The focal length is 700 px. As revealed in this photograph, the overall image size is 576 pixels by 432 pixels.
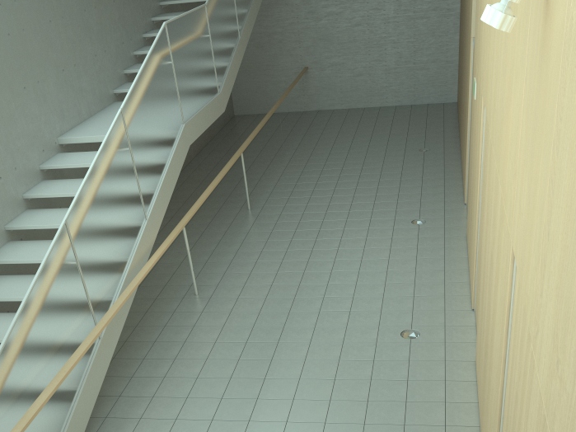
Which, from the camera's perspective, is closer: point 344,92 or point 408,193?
point 408,193

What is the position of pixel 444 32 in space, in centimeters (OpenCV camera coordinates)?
(304, -341, 1483)

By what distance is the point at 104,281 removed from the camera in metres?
6.09

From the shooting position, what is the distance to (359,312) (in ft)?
23.7

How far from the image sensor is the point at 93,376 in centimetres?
569

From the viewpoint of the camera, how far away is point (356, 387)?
19.5 ft

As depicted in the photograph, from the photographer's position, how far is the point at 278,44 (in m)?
15.5

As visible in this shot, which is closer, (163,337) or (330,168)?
(163,337)

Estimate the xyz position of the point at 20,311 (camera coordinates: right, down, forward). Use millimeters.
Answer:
(-1830, 645, 4815)

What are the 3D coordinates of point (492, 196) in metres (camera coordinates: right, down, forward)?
(1.37, -0.12, 4.84)

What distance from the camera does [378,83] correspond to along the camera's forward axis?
1539cm

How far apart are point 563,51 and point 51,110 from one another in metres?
7.28

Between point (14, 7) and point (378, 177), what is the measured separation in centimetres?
549

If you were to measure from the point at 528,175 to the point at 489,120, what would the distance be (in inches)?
102

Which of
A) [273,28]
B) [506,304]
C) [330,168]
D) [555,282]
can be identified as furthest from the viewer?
[273,28]

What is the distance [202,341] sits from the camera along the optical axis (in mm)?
6993

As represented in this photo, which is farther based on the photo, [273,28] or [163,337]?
[273,28]

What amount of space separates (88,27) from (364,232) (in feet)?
14.1

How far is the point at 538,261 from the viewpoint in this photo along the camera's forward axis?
8.30 feet

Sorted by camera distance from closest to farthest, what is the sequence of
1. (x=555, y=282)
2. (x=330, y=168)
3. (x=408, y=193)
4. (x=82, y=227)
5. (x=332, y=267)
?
(x=555, y=282), (x=82, y=227), (x=332, y=267), (x=408, y=193), (x=330, y=168)

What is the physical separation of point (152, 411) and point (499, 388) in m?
3.27

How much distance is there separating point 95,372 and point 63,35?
15.7ft

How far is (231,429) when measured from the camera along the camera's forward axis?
5.55 meters
